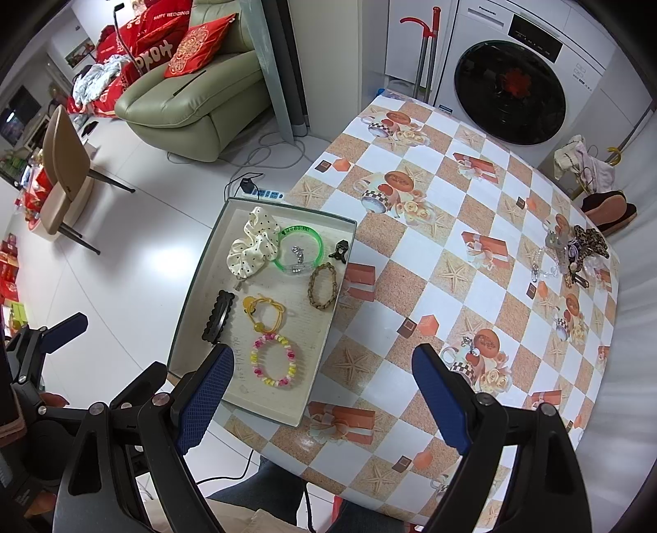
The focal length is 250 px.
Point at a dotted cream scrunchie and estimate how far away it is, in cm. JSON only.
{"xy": [250, 245], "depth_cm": 35.2}
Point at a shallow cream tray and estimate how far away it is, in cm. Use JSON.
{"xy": [197, 287], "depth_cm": 35.1}
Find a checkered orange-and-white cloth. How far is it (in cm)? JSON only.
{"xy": [451, 266], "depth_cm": 35.1}
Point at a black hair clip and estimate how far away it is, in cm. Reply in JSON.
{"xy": [218, 315], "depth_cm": 34.4}
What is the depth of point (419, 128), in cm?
42.2
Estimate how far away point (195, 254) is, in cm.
102.1
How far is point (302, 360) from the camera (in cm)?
33.0
